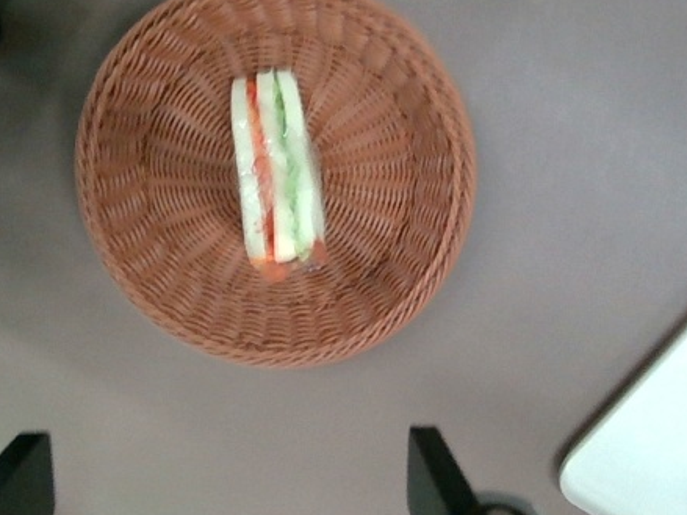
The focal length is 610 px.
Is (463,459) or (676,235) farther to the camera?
(463,459)

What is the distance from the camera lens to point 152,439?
1.891ft

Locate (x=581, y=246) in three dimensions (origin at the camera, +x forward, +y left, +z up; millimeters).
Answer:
(509, -195, 9)

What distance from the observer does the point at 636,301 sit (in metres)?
0.524

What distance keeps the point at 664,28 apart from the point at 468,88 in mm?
147

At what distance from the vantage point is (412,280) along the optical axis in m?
0.471

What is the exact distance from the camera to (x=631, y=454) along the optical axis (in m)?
0.570

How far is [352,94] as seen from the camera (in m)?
0.456

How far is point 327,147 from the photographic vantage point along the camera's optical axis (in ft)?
1.530

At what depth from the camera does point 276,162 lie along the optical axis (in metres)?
0.405

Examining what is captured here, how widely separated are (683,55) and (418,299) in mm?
269

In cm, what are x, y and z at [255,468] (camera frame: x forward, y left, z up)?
(58.5, 8.5, -20.2)

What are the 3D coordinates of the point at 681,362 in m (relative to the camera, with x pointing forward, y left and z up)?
(0.538, -0.290, -0.090)

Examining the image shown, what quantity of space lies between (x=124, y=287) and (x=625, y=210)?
40.5cm

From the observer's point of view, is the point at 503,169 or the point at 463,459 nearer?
the point at 503,169

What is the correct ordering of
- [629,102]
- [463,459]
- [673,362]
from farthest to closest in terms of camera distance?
1. [463,459]
2. [673,362]
3. [629,102]

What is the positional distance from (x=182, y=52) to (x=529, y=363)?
389 millimetres

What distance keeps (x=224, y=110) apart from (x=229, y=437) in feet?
1.003

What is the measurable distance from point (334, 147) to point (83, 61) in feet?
0.688

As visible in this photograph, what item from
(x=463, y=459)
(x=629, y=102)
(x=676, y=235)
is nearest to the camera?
(x=629, y=102)

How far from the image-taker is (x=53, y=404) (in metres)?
0.565

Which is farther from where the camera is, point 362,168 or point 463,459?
point 463,459

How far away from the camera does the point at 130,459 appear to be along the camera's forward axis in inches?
22.99
